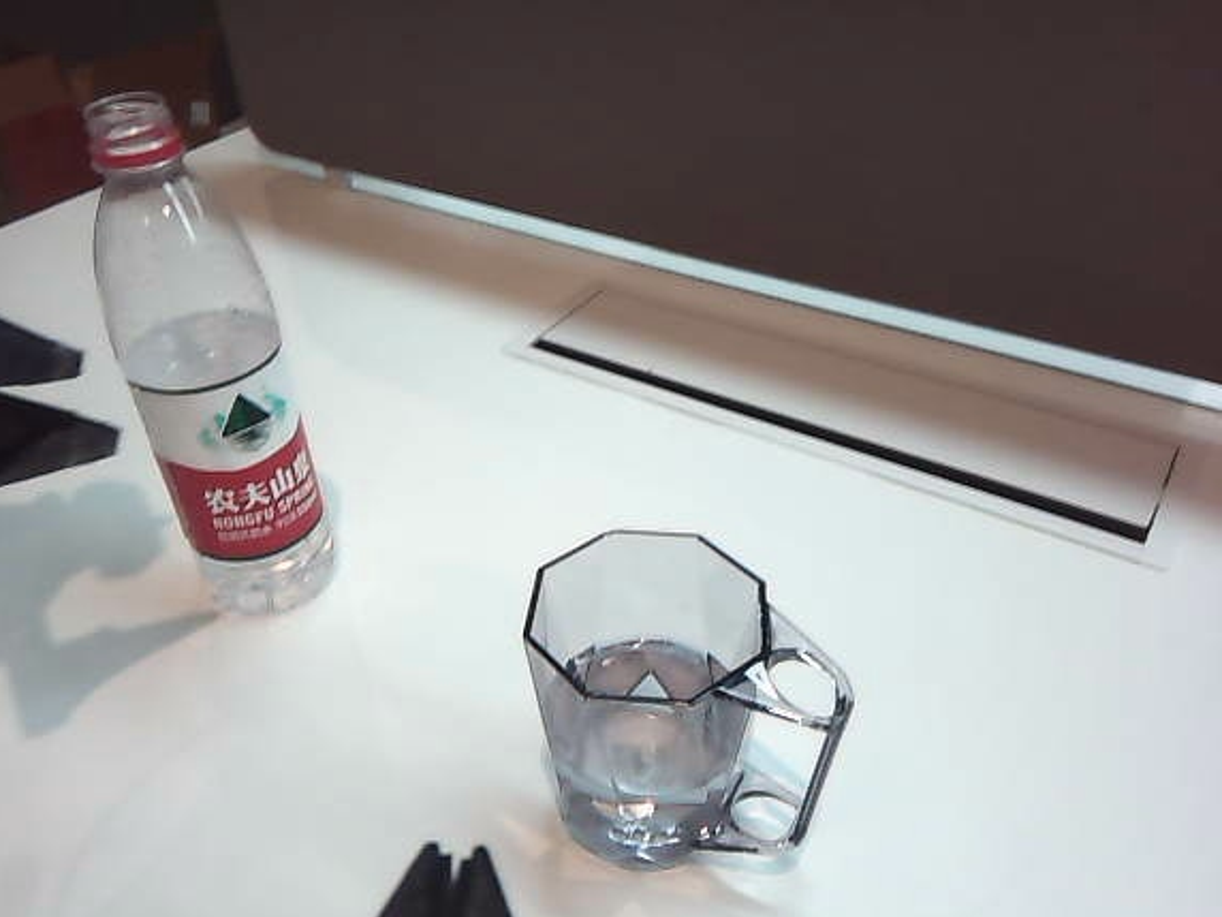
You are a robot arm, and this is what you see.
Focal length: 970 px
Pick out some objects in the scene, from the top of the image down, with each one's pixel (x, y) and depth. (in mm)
1. plastic water bottle: [193, 330]; 373 mm
2. clear glass mug: [652, 655]; 378 mm

